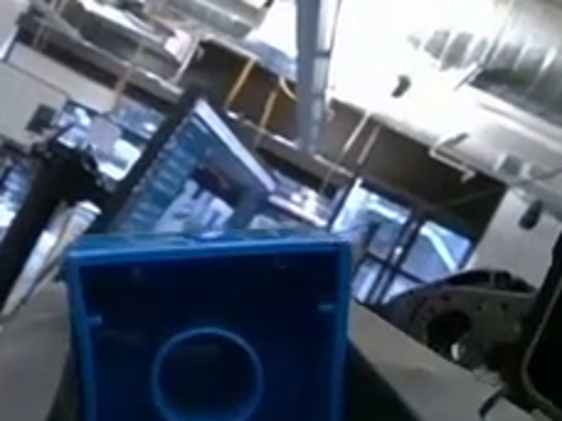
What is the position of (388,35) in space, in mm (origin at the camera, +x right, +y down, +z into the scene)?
(544, -931, 4423)

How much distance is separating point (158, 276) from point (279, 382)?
0.018 metres

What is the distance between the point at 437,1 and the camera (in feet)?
13.891

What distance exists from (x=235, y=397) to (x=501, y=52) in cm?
433.1

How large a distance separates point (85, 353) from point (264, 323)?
0.068 ft

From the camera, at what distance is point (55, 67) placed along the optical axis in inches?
204.48

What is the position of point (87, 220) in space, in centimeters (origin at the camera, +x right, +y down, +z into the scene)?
(-27.1, 1.4, 109.1)

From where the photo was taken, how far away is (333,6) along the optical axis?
3323 mm

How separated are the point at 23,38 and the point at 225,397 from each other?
549.3 centimetres

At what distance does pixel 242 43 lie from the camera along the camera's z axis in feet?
16.840

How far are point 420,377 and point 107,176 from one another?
105.3 centimetres

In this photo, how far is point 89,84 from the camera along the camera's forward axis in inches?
206.19

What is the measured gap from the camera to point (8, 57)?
16.837 feet

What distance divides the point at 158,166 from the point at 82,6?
15.230 feet

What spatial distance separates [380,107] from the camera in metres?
5.050

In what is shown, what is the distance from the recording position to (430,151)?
5235 millimetres

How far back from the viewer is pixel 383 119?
513.1 centimetres

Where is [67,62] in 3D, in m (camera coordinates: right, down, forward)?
(-1.435, -0.998, 5.213)
